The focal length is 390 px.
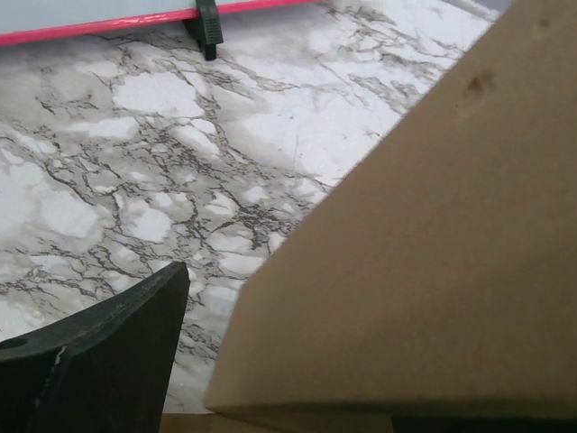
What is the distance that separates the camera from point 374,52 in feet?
1.162

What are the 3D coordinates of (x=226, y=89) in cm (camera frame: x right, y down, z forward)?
(-4.6, -9.4, 29.1)

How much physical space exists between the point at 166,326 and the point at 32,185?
0.517 feet

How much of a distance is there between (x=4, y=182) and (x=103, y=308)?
171 mm

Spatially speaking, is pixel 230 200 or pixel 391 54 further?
pixel 391 54

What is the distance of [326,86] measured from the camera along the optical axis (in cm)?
32.0

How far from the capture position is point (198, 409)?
199 mm

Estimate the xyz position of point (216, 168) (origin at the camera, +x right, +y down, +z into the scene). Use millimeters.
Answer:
(-47, -32, 261)

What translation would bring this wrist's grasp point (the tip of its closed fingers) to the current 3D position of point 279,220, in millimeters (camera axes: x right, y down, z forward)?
(-1, -18, 108)

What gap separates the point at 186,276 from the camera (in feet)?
0.483

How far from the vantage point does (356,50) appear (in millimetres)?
349

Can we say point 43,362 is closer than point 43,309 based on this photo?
Yes

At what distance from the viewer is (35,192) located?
223 mm

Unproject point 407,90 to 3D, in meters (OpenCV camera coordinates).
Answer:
(0.106, -0.112, 0.345)

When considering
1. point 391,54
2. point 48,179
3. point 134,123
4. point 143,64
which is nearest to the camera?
point 48,179

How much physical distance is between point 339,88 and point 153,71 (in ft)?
0.475

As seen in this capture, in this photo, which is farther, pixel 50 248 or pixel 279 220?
pixel 279 220

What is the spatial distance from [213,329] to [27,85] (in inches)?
7.65

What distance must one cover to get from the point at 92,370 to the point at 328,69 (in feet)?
0.995

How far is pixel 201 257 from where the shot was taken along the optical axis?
0.764 feet

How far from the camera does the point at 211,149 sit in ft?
0.873

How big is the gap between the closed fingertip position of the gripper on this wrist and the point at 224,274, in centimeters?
9.1

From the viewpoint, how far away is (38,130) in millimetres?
239

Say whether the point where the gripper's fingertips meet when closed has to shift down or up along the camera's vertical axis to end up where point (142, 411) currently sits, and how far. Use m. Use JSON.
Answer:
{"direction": "down", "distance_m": 0.032}

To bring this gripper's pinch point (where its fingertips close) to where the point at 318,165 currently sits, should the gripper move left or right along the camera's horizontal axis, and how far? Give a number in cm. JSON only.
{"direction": "right", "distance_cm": 2.6}

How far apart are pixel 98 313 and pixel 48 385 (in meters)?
0.032

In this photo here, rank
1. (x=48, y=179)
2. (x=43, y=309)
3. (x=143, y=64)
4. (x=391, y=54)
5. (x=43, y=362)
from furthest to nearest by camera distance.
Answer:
(x=391, y=54), (x=143, y=64), (x=48, y=179), (x=43, y=309), (x=43, y=362)
